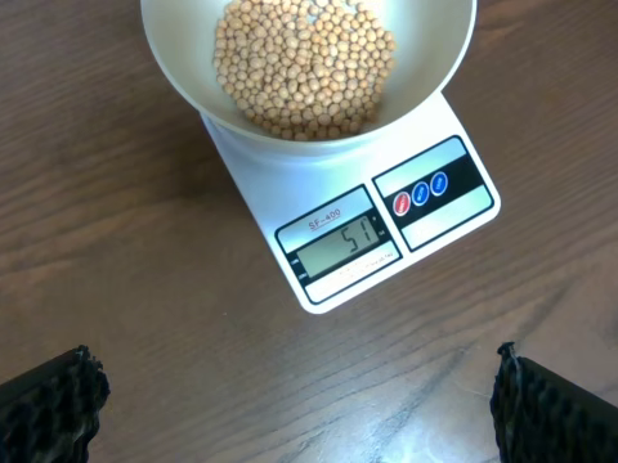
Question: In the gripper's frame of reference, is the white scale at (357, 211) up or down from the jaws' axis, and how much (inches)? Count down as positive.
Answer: 1.4

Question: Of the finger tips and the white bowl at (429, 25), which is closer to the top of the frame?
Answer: the white bowl at (429, 25)

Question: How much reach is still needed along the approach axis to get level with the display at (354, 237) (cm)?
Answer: 17.3

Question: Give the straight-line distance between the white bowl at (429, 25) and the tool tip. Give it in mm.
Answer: 219

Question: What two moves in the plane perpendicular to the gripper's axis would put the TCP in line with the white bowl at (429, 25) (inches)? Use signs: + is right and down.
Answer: 2.8, -2.9

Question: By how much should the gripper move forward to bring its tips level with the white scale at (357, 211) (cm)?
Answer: 18.1

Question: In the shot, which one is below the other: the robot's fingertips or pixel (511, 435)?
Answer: pixel (511, 435)

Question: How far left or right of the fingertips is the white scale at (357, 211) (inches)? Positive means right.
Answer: 1.4

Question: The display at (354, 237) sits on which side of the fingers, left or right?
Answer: right

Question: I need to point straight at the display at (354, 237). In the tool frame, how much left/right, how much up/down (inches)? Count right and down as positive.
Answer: 1.3, 2.0

